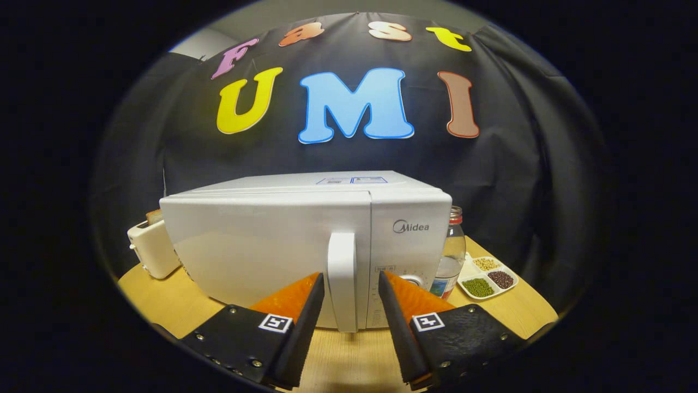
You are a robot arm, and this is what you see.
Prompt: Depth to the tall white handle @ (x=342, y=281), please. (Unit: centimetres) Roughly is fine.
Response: 12 centimetres

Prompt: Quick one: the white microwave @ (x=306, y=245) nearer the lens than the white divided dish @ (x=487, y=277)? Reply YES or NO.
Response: YES

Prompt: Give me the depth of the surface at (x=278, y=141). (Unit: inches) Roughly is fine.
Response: 20 inches

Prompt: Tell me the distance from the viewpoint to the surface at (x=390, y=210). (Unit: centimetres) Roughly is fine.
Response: 13 centimetres

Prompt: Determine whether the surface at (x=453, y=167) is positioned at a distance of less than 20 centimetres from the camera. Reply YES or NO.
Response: NO

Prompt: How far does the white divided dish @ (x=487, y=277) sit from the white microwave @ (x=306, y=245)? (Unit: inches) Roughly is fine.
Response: 15 inches

